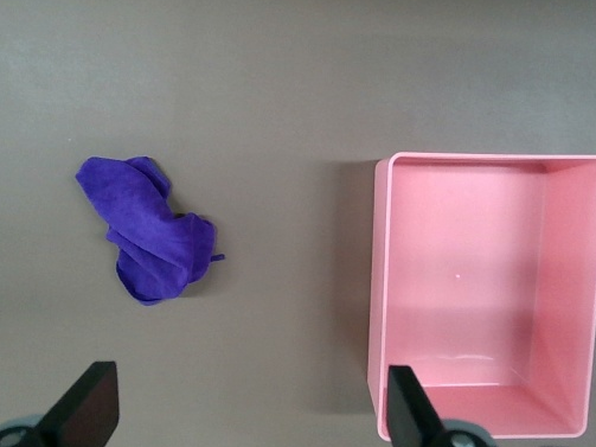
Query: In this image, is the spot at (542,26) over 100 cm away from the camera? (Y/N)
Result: N.
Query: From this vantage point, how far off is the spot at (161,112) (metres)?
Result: It's 0.546 m away.
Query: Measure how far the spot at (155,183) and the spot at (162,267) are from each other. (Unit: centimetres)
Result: I get 10.4 cm.
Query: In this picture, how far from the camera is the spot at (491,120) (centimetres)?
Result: About 57.1 cm.
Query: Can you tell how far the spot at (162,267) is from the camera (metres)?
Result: The depth is 0.520 m.
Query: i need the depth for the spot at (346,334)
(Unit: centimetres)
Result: It's roughly 60.4 cm from the lens.
